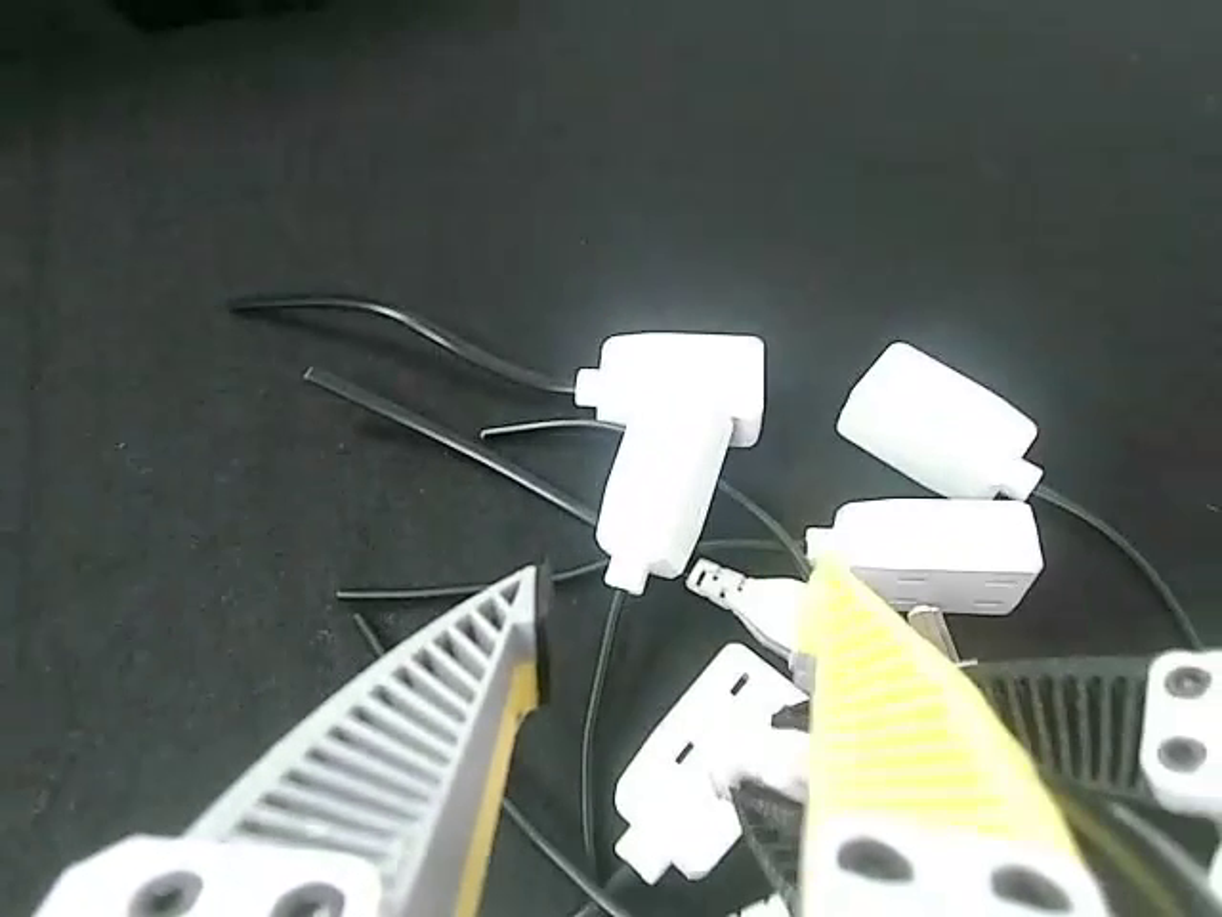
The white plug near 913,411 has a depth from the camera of 25.1 cm.
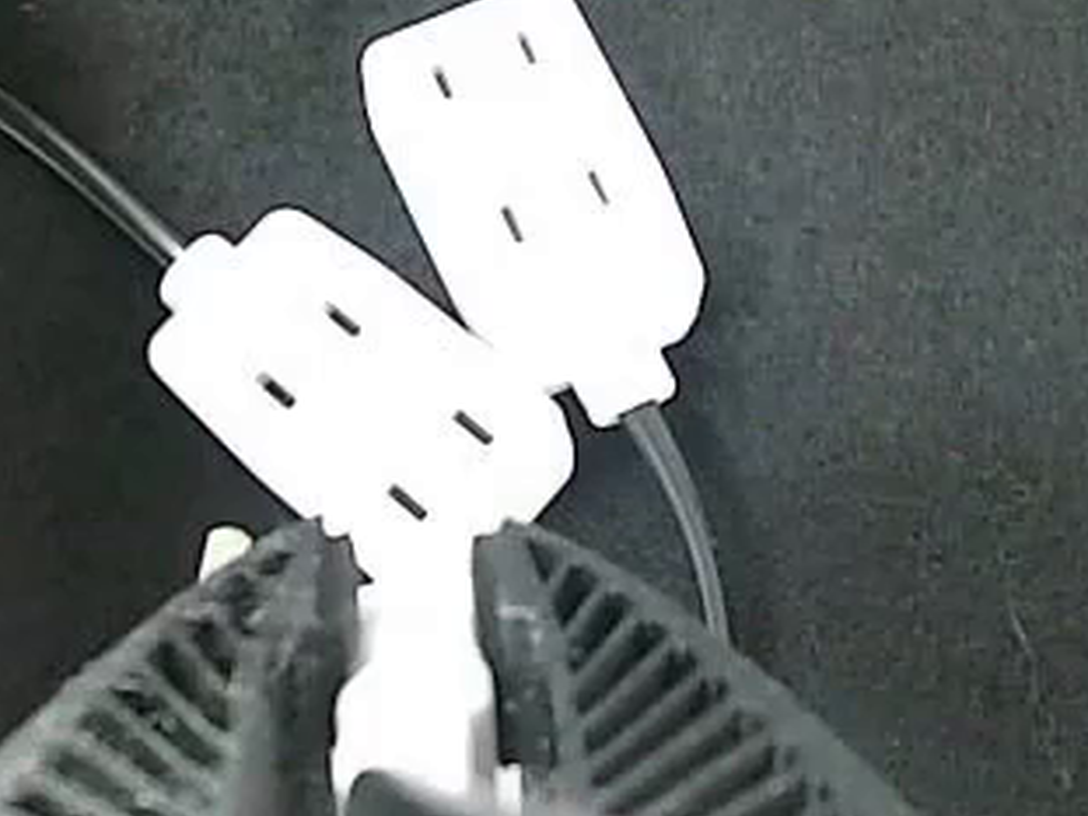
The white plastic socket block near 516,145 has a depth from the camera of 19.7 cm.
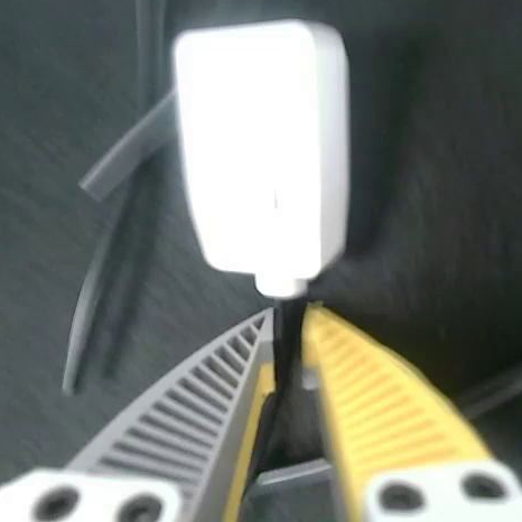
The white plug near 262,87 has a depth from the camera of 8.4 cm.
